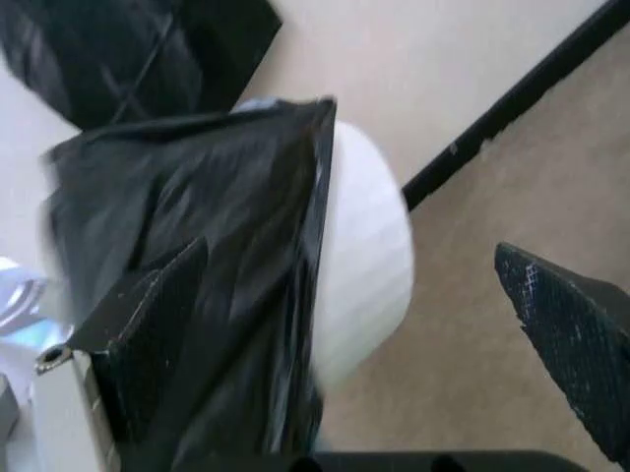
Operator: Depth to the point at [154, 93], please. A rough figure will do. Answer in a sentence.
Robot: The z-distance from the camera to the point at [154, 93] is 467 millimetres.
Operator: Could you tell me how far apart the point at [207, 39] and the point at [55, 43] really are? A rough figure will do. Answer in a sentence.
Robot: distance from the point at [207, 39] to the point at [55, 43] is roughly 196 millimetres
Operator: what is distance of the point at [152, 104] to the camera
A rough figure will do. Answer in a sentence.
Robot: The estimated depth of the point at [152, 104] from the camera is 476 millimetres.
Operator: Work out how far the point at [177, 55] is from the camera's viewpoint. A rough figure will do. Answer in a sentence.
Robot: The photo places the point at [177, 55] at a depth of 442 millimetres.
Operator: I'd like to know the distance between the point at [154, 93] and the point at [104, 91]. A rough figure will do. Answer in a sentence.
Robot: The point at [104, 91] lies at a distance from the point at [154, 93] of about 68 millimetres.
